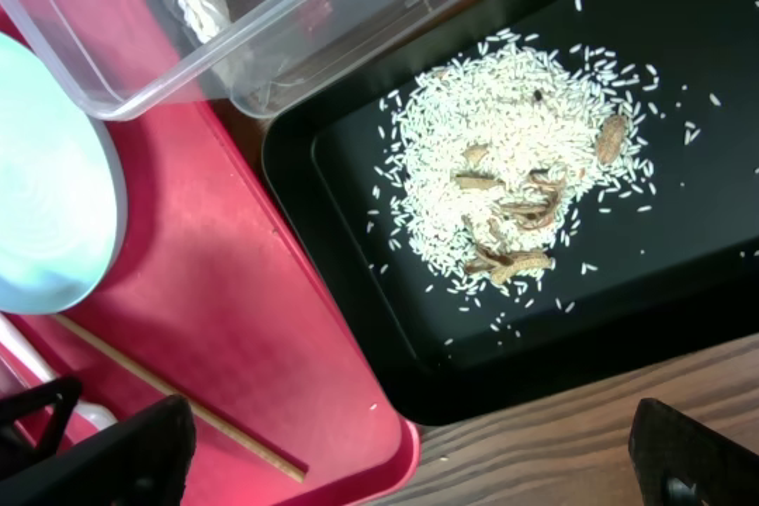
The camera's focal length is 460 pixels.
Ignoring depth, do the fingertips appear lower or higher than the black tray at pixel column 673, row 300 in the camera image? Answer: lower
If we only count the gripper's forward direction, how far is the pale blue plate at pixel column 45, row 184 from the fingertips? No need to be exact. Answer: 21 cm
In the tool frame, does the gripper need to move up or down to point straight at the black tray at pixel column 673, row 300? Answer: down
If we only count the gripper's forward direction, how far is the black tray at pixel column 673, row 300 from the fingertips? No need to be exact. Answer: 14 cm
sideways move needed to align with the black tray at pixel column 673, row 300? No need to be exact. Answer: right: 14 cm
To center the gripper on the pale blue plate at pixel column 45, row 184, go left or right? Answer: left
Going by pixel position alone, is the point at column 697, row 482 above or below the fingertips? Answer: below
